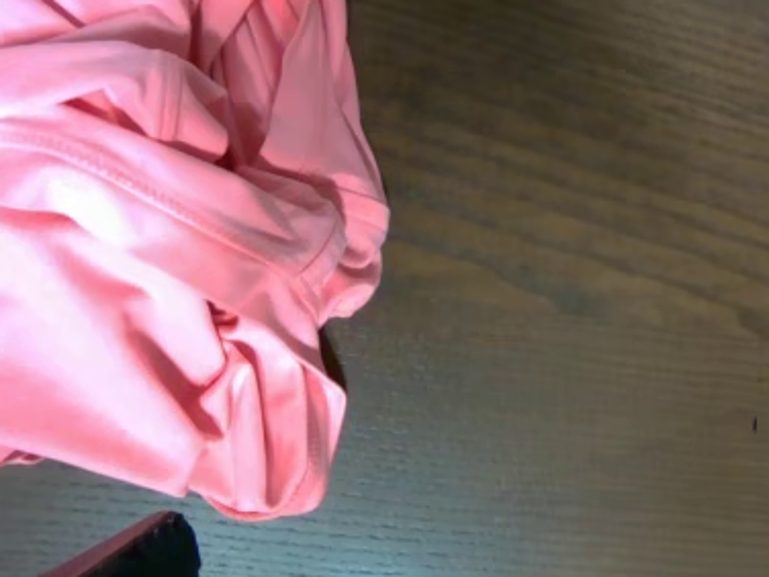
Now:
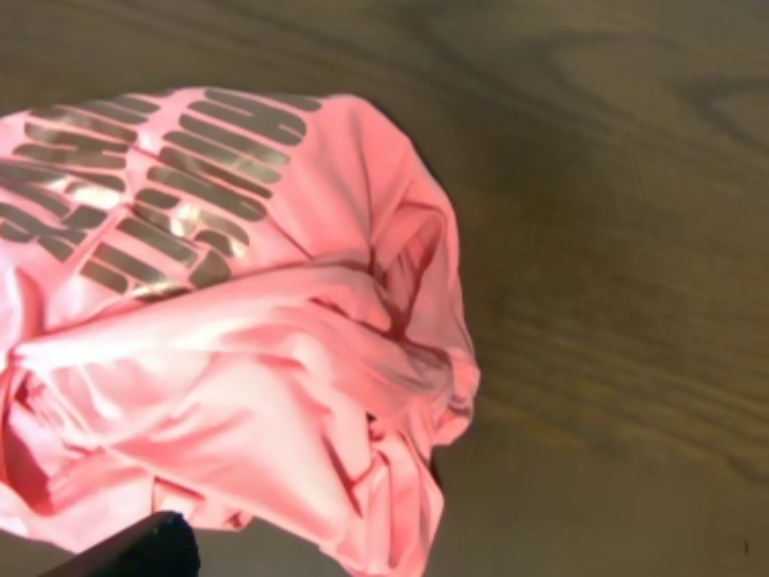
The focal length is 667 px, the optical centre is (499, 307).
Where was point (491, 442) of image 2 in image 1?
[414, 307]
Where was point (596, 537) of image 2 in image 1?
[561, 425]
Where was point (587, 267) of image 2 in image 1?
[552, 34]
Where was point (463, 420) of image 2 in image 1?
[365, 284]
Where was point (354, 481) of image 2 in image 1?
[202, 389]
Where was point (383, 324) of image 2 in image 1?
[212, 142]
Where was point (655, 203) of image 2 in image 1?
out of view
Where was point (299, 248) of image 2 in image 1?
[51, 5]
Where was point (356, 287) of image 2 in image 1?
[151, 79]
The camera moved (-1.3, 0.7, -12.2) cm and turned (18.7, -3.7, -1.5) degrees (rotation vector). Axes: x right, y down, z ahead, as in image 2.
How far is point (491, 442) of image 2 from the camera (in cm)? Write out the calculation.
In image 1: (414, 307)
Lens distortion: small
Without the rotation = (414, 307) rotated by (-18.7, 3.7, 1.5) degrees = (451, 530)
Disparity in y = 530 - 442 = 88 px
Pixels from centre = 530 - 307 = 223 px
Depth = (focal length * move down - pixels from centre * move ahead) / disparity = (667 * 0.7 - 223 * (-12.2)) / 88 = (466.9 - (-2720.6)) / 88 = 3187.5 / 88 = 36.2 cm
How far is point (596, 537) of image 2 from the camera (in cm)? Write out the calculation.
In image 1: (561, 425)
Lens distortion: small
Without the rotation = (561, 425) rotated by (-18.7, 3.7, 1.5) degrees = (609, 677)
Disparity in y = 677 - 537 = 140 px
Pixels from centre = 677 - 307 = 370 px
Depth = (focal length * move down - pixels from centre * move ahead) / disparity = (667 * 0.7 - 370 * (-12.2)) / 140 = (466.9 - (-4514)) / 140 = 4980.9 / 140 = 35.6 cm
